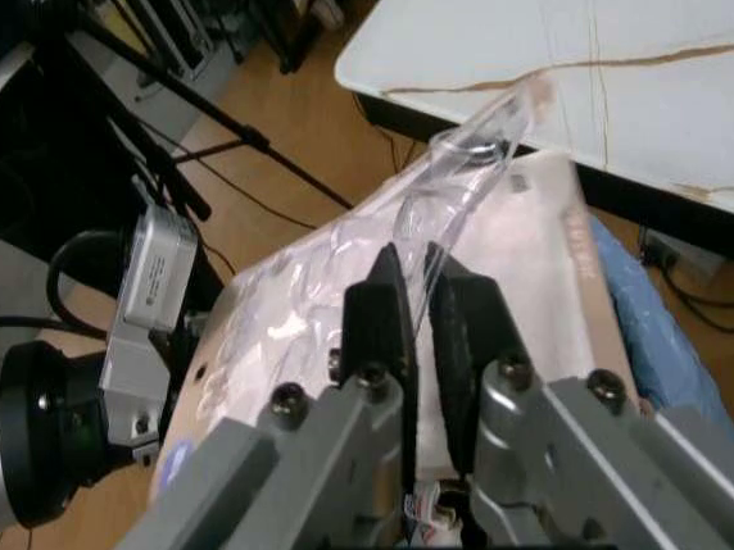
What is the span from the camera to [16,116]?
0.572 metres

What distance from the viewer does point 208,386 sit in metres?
0.187

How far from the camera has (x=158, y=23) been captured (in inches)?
95.50

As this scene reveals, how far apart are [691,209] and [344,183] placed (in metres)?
1.357

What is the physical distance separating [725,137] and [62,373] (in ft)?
1.036

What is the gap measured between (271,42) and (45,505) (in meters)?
2.072

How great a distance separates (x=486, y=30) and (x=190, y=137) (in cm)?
226.6

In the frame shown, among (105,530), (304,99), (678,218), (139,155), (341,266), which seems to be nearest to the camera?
(341,266)

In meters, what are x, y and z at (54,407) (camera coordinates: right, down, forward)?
(-0.137, 0.044, 0.182)

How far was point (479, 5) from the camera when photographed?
12.45 inches

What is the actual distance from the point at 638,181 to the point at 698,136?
0.030 metres

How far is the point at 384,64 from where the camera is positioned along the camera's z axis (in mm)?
345

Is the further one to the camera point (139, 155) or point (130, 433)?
point (139, 155)

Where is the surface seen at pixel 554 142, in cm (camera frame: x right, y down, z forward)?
(10.7, -5.7, 23.5)

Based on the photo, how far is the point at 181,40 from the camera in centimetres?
253.9

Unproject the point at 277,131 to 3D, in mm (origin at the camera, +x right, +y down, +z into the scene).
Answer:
(-405, -490, 1886)

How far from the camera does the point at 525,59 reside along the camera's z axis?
269 mm

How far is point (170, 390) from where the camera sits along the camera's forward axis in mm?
200

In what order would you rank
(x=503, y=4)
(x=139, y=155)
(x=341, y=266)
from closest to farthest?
(x=341, y=266)
(x=503, y=4)
(x=139, y=155)

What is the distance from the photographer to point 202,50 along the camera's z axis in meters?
2.609

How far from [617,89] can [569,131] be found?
31mm

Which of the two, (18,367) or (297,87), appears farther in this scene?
(297,87)

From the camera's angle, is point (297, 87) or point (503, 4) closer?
point (503, 4)
